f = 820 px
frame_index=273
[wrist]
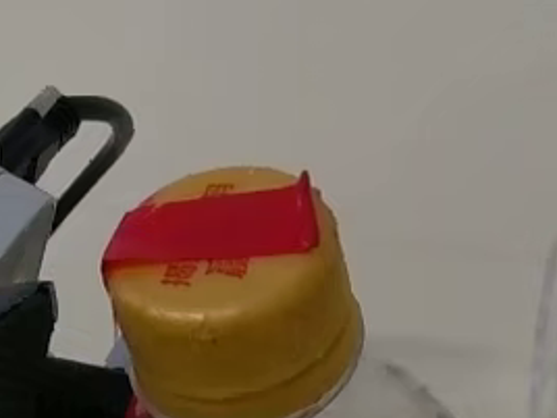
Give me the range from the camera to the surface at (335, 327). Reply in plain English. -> The depth of the surface at (335, 327) is 9.3 centimetres.
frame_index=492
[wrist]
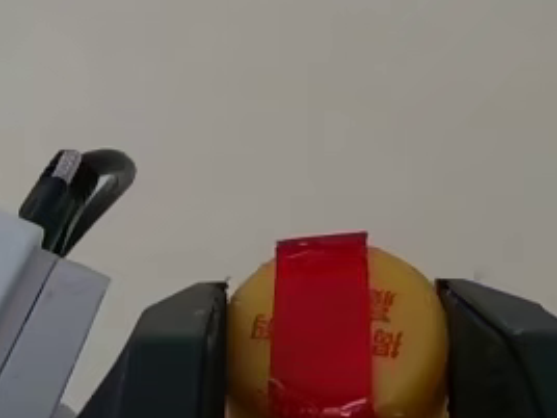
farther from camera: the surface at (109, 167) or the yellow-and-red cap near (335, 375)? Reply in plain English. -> Seen from the camera, of the surface at (109, 167) and the yellow-and-red cap near (335, 375) the further one is the surface at (109, 167).
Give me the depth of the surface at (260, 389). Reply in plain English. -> The depth of the surface at (260, 389) is 9.1 centimetres.
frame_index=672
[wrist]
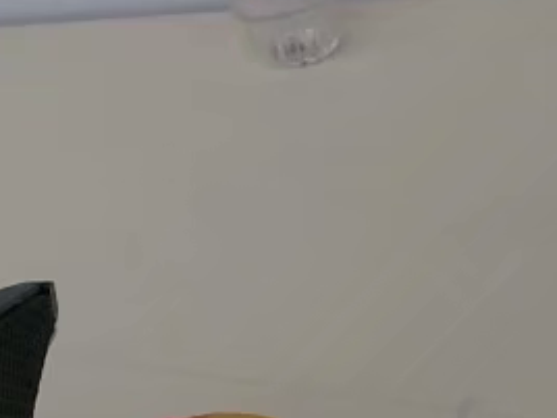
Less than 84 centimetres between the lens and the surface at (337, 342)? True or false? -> true
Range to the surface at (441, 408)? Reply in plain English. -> The distance from the camera to the surface at (441, 408) is 31.8 centimetres.
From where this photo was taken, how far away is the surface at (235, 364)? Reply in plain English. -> Judging by eye, the surface at (235, 364) is 36.1 centimetres from the camera.
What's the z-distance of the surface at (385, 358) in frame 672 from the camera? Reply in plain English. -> From the lens, the surface at (385, 358) in frame 672 is about 34.6 centimetres away.
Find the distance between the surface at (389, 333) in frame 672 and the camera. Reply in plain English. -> The surface at (389, 333) in frame 672 lies at roughly 35.7 centimetres from the camera.
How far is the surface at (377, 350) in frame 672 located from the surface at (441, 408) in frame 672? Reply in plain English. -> The real-world distance between the surface at (377, 350) in frame 672 and the surface at (441, 408) in frame 672 is approximately 4.3 centimetres.
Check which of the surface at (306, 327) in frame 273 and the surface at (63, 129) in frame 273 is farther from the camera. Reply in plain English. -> Between the surface at (306, 327) in frame 273 and the surface at (63, 129) in frame 273, the more distant from the lens is the surface at (63, 129) in frame 273.
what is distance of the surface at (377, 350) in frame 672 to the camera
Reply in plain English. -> Measured from the camera, the surface at (377, 350) in frame 672 is 35.2 centimetres away.
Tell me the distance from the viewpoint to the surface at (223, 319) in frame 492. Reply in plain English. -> The distance from the camera to the surface at (223, 319) in frame 492 is 8.8 centimetres.
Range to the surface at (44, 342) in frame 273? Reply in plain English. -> The camera sees the surface at (44, 342) in frame 273 at a depth of 8.9 centimetres.
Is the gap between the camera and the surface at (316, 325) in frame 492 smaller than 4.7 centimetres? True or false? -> false
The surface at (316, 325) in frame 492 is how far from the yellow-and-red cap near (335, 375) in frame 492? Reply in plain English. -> Measured point to point, the yellow-and-red cap near (335, 375) in frame 492 and the surface at (316, 325) in frame 492 are 0.7 centimetres apart.
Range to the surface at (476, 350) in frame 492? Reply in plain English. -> From the lens, the surface at (476, 350) in frame 492 is about 8.3 centimetres away.
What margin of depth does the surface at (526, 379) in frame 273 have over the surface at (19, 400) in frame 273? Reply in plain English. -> Taking the surface at (19, 400) in frame 273 as the reference, the surface at (526, 379) in frame 273 is farther away by 20.9 centimetres.
